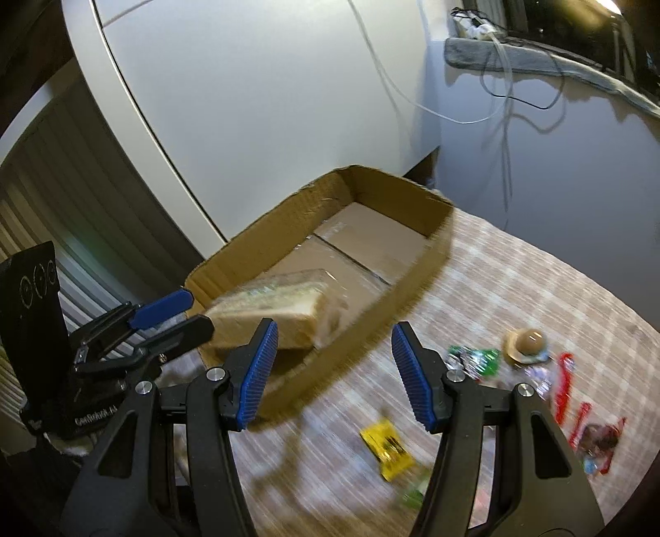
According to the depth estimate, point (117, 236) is thirty-three centimetres from the camera.
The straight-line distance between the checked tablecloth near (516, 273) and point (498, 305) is five centimetres.
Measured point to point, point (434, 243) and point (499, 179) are fifty-six centimetres apart.
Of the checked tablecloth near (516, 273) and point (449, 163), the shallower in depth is the checked tablecloth near (516, 273).
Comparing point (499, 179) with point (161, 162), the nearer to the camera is point (161, 162).
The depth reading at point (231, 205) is thirty-four centimetres.
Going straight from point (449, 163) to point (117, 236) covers eighty-five centimetres.
